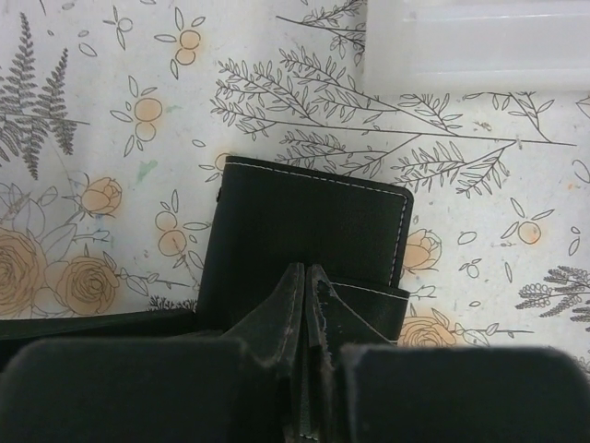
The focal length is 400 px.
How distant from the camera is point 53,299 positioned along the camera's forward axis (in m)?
0.179

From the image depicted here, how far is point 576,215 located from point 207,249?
154 mm

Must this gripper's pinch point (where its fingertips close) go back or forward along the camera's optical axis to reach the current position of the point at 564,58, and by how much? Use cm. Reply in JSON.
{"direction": "back", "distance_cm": 1.8}

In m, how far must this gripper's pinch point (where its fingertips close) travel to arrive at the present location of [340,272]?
0.017

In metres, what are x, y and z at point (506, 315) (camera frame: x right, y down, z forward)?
(0.087, 0.038, 0.159)

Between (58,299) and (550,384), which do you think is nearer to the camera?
(550,384)

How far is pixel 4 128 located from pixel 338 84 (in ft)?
0.505

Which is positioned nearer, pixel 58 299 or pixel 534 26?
pixel 534 26

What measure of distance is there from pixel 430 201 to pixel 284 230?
2.46 inches

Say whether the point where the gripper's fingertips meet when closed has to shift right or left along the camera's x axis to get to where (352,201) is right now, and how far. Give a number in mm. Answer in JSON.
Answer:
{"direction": "right", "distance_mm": 19}

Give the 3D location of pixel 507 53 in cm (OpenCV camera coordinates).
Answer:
(7.1, -5.6, 13.1)

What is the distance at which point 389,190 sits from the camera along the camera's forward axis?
15.9 cm

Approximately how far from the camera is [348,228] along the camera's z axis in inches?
6.22

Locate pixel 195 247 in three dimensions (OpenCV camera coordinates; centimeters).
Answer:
(-4.3, 1.1, 17.4)

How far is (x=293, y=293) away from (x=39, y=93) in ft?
0.521

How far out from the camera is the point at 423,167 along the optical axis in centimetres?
16.7

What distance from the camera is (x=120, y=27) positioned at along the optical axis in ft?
0.603

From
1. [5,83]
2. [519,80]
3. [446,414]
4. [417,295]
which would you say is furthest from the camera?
[5,83]

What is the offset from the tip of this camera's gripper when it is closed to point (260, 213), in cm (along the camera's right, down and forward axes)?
(-1.8, -2.3, 1.3)

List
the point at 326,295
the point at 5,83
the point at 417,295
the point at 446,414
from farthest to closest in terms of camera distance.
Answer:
the point at 5,83 > the point at 417,295 > the point at 326,295 > the point at 446,414

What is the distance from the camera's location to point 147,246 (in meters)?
0.176

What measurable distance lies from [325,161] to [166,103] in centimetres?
7.6

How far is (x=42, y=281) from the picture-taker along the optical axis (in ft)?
0.589

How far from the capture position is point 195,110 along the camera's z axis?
0.178 meters

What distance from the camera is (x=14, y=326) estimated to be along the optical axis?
12.4 cm

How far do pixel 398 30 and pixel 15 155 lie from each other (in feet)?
0.570
